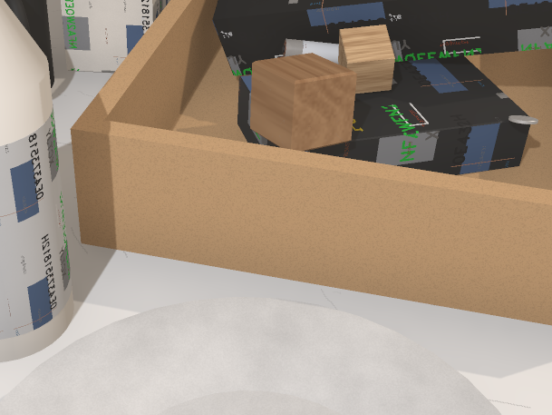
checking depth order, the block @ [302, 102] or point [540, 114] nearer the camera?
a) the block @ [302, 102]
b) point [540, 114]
a)
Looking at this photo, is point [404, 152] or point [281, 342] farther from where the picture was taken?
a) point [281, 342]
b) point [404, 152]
b)
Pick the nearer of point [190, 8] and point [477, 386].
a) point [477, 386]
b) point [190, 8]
a)
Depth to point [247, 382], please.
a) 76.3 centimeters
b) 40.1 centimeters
b)
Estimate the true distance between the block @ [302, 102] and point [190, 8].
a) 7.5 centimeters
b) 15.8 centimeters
b)
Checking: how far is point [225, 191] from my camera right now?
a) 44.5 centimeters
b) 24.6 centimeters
a)
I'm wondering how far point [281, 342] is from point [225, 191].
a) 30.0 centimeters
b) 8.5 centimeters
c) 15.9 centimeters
b)
